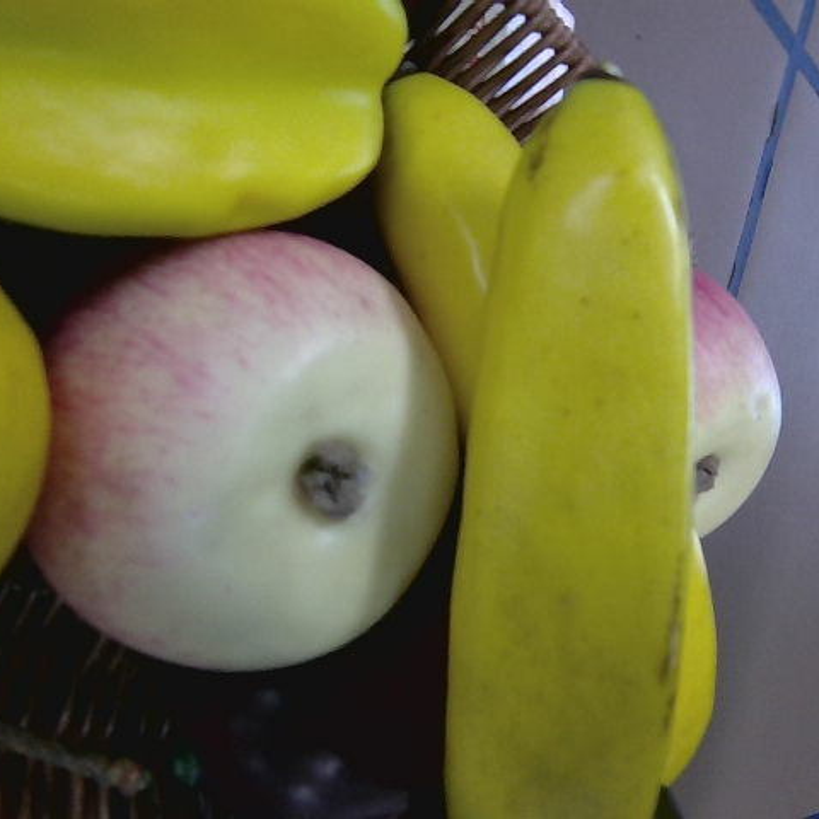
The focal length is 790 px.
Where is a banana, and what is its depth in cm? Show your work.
Pixel: (577, 521)
Endpoints: (467, 442), (688, 463)
Apparent size = √((688 − 467)² + (463 − 442)²) = 222 px
Actual size ≈ 3.2 cm
Depth = focal length × actual size ÷ apparent size = 790 × 3.2 ÷ 222 = 11.4 cm
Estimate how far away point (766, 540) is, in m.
0.421
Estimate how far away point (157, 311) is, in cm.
11.8
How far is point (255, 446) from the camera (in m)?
0.117
